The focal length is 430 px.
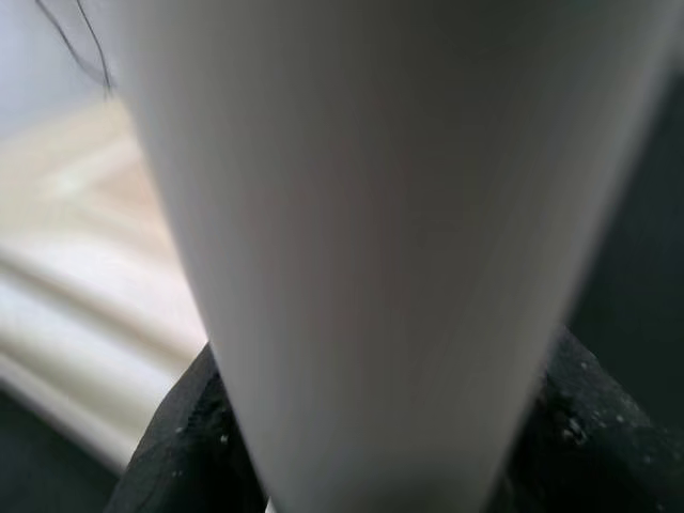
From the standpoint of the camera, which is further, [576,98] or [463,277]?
[576,98]

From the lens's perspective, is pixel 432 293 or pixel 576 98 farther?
pixel 576 98

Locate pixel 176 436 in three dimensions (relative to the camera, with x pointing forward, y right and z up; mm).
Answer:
(61, -23, -26)

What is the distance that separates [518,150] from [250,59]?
31 mm

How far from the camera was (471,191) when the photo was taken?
49 millimetres

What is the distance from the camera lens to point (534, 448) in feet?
0.208

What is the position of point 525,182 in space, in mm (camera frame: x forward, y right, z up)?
(51, 21, 8)

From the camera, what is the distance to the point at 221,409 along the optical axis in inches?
2.52

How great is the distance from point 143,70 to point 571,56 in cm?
5.3

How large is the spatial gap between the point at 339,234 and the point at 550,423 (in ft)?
0.134

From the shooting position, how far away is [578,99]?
0.266ft

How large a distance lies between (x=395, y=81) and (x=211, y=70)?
2.2cm

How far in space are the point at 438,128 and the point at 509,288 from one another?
23mm

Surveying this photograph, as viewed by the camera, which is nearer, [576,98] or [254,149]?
[254,149]

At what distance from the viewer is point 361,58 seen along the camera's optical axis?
0.043 m

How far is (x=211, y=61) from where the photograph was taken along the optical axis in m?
0.049

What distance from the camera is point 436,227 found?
0.164ft

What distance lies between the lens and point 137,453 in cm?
6.2

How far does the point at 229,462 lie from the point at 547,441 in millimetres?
45

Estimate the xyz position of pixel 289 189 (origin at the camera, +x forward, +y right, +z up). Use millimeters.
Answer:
(50, -6, 7)

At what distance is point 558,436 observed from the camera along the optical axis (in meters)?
0.061
